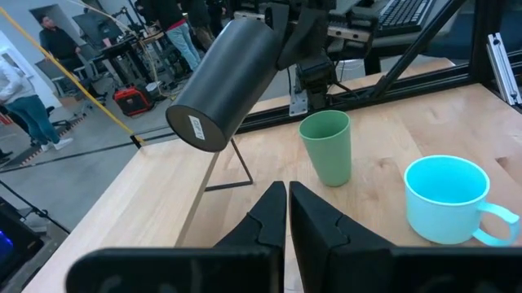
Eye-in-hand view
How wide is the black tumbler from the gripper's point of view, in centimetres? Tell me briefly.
It's about 6.1 cm across.
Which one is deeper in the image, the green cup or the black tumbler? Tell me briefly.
The green cup is further away.
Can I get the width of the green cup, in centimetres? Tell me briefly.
7.3 cm, roughly.
